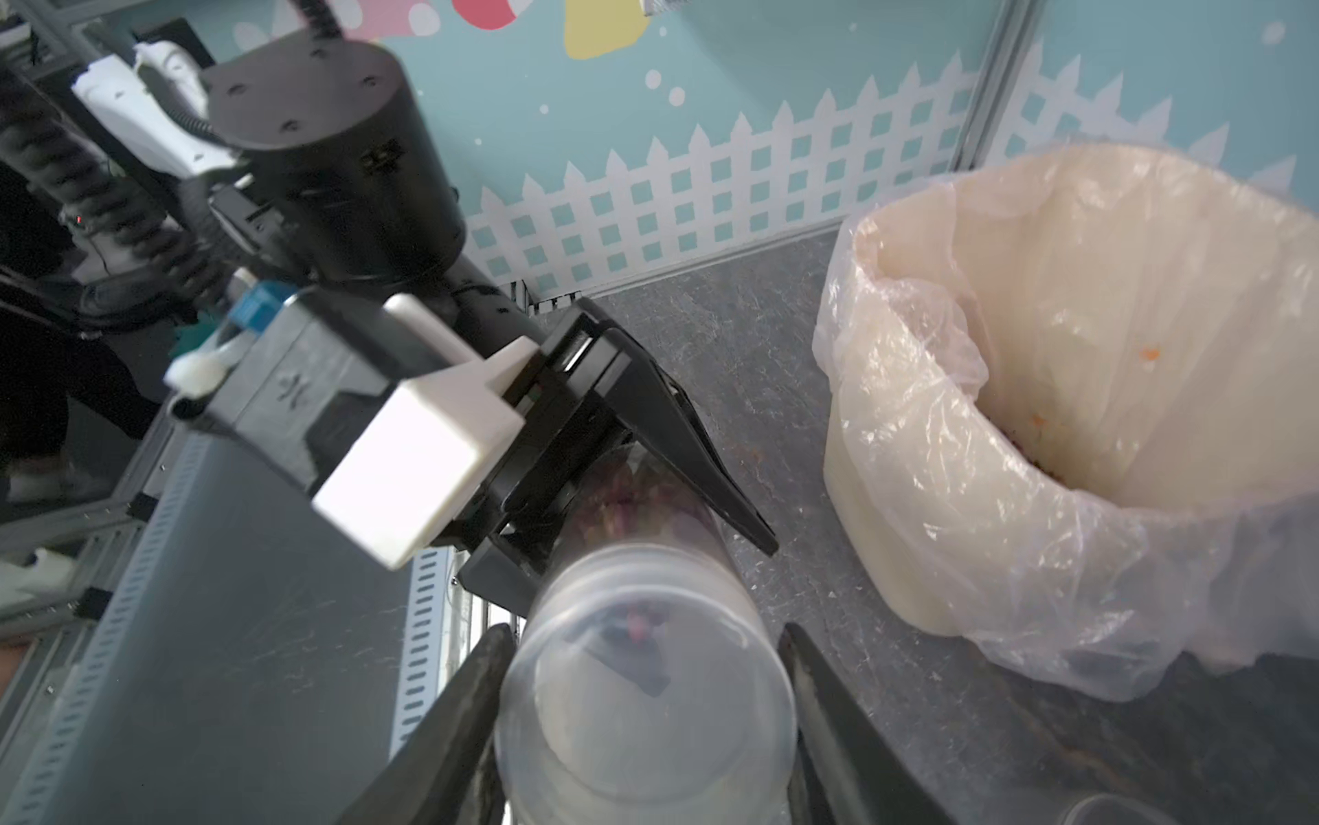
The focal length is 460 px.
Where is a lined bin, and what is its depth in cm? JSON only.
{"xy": [1071, 357], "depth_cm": 34.6}
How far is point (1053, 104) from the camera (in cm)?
58.4
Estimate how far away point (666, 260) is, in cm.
76.5
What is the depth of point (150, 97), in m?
0.27
